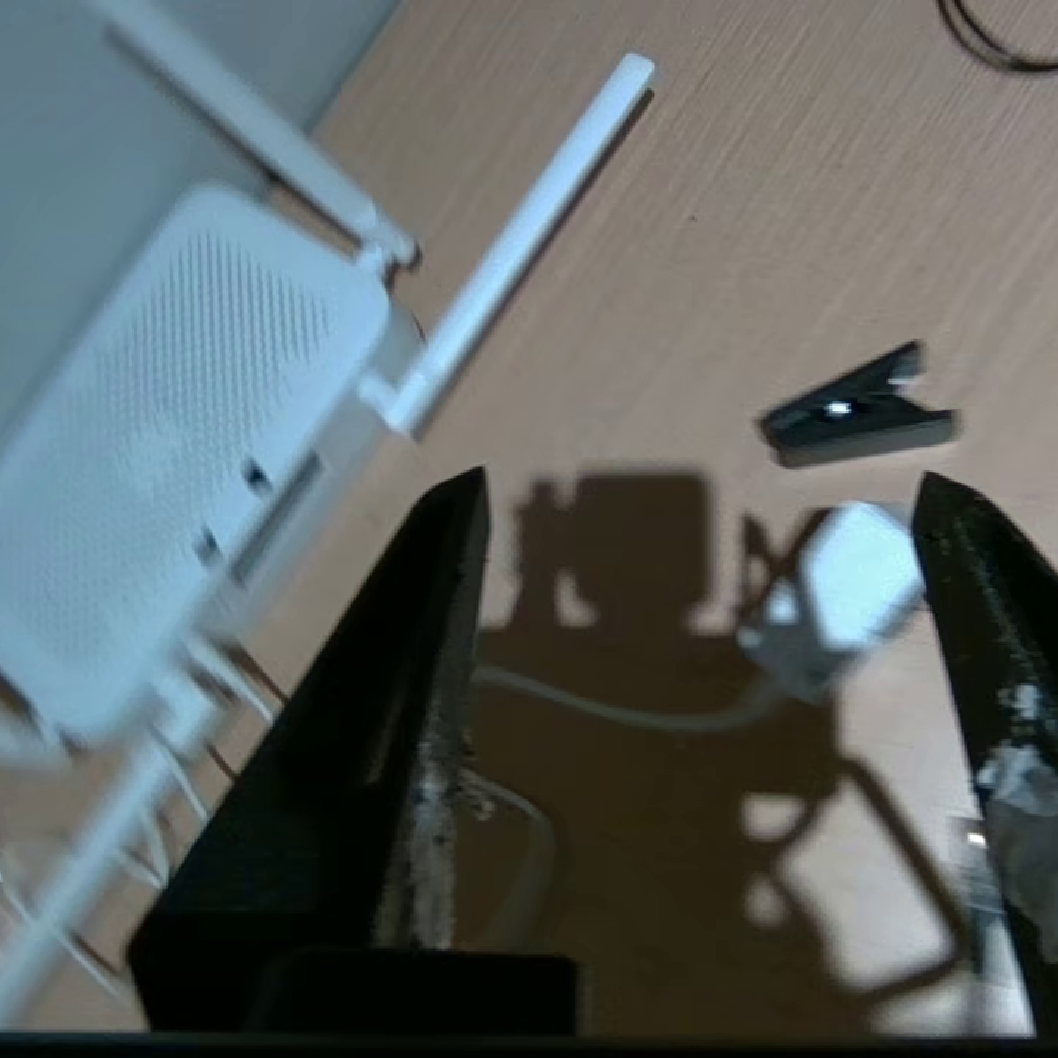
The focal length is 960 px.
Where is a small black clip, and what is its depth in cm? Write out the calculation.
Pixel: (847, 420)
Edges: (836, 379), (873, 454)
Size in the image = √((873 − 836)² + (454 − 379)²) = 84 px
Physical size ≈ 2.8 cm
Distance = focal length × physical size ÷ size in the image = 960 × 2.8 ÷ 84 = 32.0 cm
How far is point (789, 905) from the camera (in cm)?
30.6
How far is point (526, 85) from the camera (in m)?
0.408
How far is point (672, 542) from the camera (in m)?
0.343
